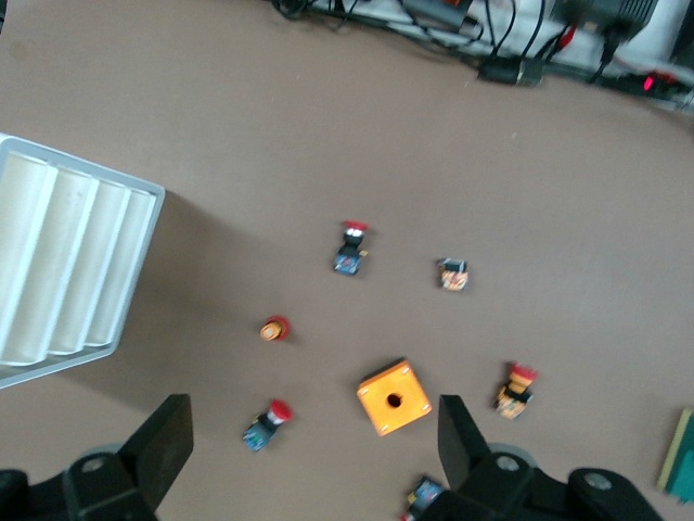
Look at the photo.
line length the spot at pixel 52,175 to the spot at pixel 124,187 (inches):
4.8
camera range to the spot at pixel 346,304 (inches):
25.4
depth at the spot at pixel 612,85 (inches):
23.5
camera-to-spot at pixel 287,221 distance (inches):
25.7
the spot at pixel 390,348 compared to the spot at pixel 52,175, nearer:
spot at pixel 52,175
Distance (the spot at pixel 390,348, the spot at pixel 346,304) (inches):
3.7
